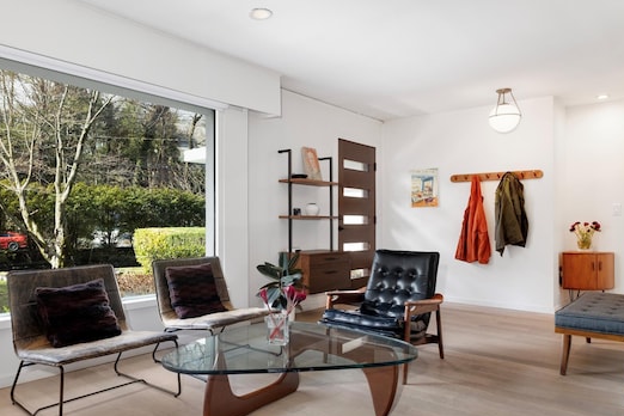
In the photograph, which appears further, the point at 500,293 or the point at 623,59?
the point at 500,293

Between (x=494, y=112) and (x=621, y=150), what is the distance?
205 cm

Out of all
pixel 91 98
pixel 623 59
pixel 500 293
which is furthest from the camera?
pixel 500 293

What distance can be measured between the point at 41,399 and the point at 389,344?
219 cm

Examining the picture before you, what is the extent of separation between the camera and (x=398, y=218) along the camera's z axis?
7.22 metres

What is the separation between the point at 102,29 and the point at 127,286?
2118mm

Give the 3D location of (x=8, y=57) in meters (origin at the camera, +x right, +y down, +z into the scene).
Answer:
(-2.10, -1.04, 3.21)

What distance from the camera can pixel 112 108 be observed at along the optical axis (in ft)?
13.2

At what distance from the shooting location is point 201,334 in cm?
420

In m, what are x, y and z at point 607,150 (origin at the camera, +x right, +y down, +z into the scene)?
(3.79, -0.74, 6.33)

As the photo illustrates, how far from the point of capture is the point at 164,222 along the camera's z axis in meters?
4.41

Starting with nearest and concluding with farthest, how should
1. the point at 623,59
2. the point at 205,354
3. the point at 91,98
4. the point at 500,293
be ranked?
1. the point at 205,354
2. the point at 91,98
3. the point at 623,59
4. the point at 500,293

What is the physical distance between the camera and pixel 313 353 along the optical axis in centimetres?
256

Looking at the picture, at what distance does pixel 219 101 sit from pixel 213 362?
283 centimetres

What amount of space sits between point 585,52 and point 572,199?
102 inches

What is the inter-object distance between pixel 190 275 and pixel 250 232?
1.35m

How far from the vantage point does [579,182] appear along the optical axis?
21.4 feet

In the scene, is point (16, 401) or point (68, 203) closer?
point (16, 401)

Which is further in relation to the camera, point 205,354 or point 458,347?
point 458,347

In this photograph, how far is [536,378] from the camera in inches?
133

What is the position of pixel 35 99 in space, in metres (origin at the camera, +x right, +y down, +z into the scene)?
(-2.10, -0.82, 3.52)

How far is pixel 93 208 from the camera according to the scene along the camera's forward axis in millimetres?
3877

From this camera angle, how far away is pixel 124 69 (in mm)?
3718
